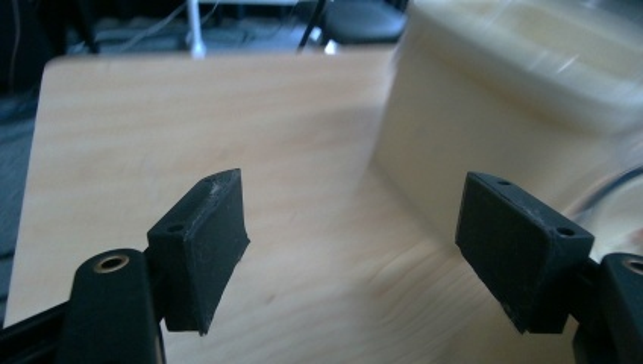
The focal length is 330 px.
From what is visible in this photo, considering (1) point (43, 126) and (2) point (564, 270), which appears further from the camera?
(1) point (43, 126)

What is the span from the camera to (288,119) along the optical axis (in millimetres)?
355

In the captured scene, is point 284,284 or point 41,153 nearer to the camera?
point 284,284

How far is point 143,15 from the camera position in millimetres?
1820

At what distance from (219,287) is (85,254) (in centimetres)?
18.3

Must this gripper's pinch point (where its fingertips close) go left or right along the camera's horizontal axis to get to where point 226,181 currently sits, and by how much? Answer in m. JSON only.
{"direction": "left", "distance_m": 0.037}

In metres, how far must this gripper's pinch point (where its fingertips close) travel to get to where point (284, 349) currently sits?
0.124

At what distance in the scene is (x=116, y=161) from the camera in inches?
10.75

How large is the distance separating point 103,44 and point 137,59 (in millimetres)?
1594

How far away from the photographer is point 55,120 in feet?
0.974

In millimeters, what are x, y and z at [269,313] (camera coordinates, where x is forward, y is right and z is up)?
(204, -32, -82)

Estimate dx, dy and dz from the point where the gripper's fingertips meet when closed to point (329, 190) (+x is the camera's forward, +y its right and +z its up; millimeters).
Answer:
(176, -2, -1)

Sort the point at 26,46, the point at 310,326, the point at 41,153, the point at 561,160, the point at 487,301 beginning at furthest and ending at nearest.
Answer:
the point at 26,46
the point at 41,153
the point at 487,301
the point at 310,326
the point at 561,160

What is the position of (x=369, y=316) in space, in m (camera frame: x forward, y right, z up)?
(0.213, 0.032, -0.087)

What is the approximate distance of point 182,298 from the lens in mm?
70

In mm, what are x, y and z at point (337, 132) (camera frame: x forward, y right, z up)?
(353, 19, 52)

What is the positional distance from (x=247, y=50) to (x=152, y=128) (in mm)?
1676

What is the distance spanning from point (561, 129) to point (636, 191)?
0.042 m

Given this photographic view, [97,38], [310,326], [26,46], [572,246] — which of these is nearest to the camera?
[572,246]

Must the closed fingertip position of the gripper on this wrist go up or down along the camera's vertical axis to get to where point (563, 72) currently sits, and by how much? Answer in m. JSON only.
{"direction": "up", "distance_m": 0.059}

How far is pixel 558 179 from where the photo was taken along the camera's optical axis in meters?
0.182

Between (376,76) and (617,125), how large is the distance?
336mm

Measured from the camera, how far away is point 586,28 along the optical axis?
264 mm

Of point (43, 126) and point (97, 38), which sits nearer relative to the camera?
point (43, 126)

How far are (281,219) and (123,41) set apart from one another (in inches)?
74.21

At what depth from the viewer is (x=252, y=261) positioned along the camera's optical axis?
8.95 inches

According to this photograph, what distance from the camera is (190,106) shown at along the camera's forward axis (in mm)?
344
